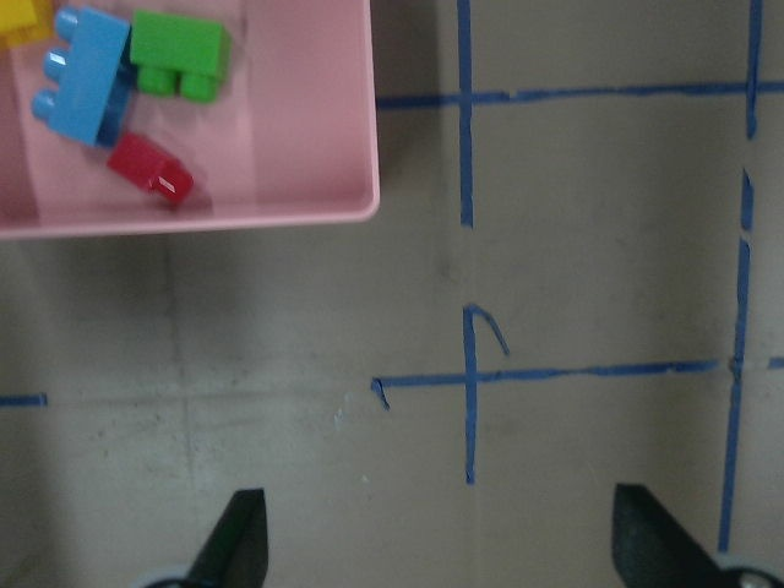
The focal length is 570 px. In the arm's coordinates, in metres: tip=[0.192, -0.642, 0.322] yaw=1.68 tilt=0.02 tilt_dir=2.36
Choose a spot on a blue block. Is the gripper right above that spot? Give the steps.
Blue block: at (96, 74)
Going straight down, the gripper lands at: (402, 324)
Offset right in the picture ≈ -0.221 m
Offset up in the picture ≈ 0.197 m
Picture right, in the arm's axes = (cos(yaw), sin(yaw)) = (cos(1.68), sin(1.68)) = (-0.109, 0.994)
Picture up, in the arm's axes = (-sin(yaw), cos(yaw)) = (-0.994, -0.109)
Move = offset right × picture right + offset up × picture up = -0.221 × (-0.109, 0.994) + 0.197 × (-0.994, -0.109) = (-0.172, -0.241) m
Goal = tip + move = (0.192, -0.642) + (-0.172, -0.241) = (0.020, -0.883) m
Length of the move = √((-0.172)² + (-0.241)²) = 0.296 m
Lined up (within 0.02 m)? 0.296 ≥ 0.02, so no
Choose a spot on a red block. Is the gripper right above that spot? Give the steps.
Red block: at (142, 162)
Going straight down, the gripper lands at: (402, 324)
Offset right in the picture ≈ -0.194 m
Offset up in the picture ≈ 0.135 m
Picture right, in the arm's axes = (cos(yaw), sin(yaw)) = (cos(1.68), sin(1.68)) = (-0.109, 0.994)
Picture up, in the arm's axes = (-sin(yaw), cos(yaw)) = (-0.994, -0.109)
Move = offset right × picture right + offset up × picture up = -0.194 × (-0.109, 0.994) + 0.135 × (-0.994, -0.109) = (-0.113, -0.208) m
Goal = tip + move = (0.192, -0.642) + (-0.113, -0.208) = (0.079, -0.850) m
Length of the move = √((-0.113)² + (-0.208)²) = 0.237 m
Lined up (within 0.02 m)? 0.237 ≥ 0.02, so no
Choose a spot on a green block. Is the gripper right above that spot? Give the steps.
Green block: at (184, 49)
Going straight down, the gripper lands at: (402, 324)
Offset right in the picture ≈ -0.155 m
Offset up in the picture ≈ 0.213 m
Picture right, in the arm's axes = (cos(yaw), sin(yaw)) = (cos(1.68), sin(1.68)) = (-0.109, 0.994)
Picture up, in the arm's axes = (-sin(yaw), cos(yaw)) = (-0.994, -0.109)
Move = offset right × picture right + offset up × picture up = -0.155 × (-0.109, 0.994) + 0.213 × (-0.994, -0.109) = (-0.195, -0.177) m
Goal = tip + move = (0.192, -0.642) + (-0.195, -0.177) = (-0.003, -0.819) m
Length of the move = √((-0.195)² + (-0.177)²) = 0.263 m
Lined up (within 0.02 m)? 0.263 ≥ 0.02, so no
